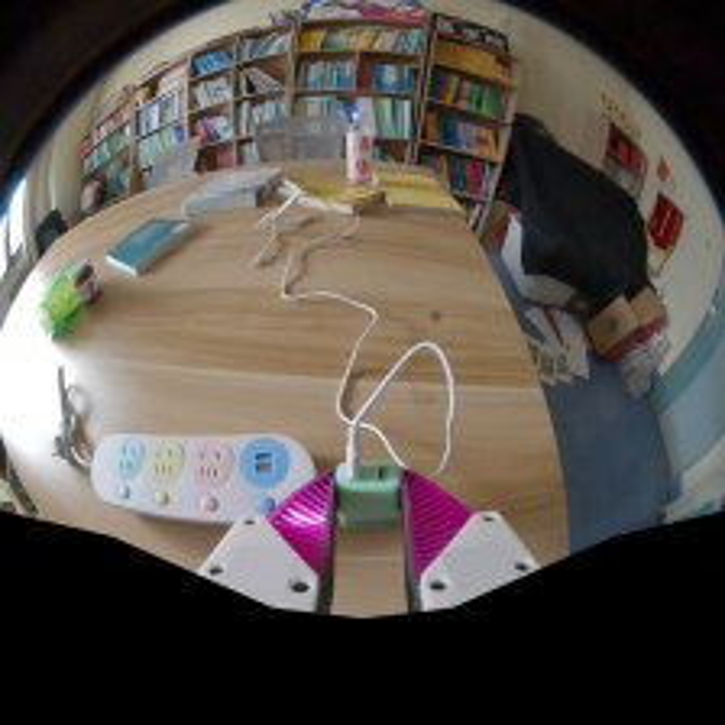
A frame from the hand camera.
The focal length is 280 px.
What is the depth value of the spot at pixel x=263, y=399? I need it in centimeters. 26.9 centimeters
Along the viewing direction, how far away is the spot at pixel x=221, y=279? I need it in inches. 14.9 inches
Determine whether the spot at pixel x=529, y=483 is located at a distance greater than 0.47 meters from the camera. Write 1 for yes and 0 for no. 0
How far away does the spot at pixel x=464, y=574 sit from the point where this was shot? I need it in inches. 2.3 inches
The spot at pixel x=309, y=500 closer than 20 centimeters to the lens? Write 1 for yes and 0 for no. 1
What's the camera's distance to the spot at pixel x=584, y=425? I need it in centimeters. 109.0 centimeters
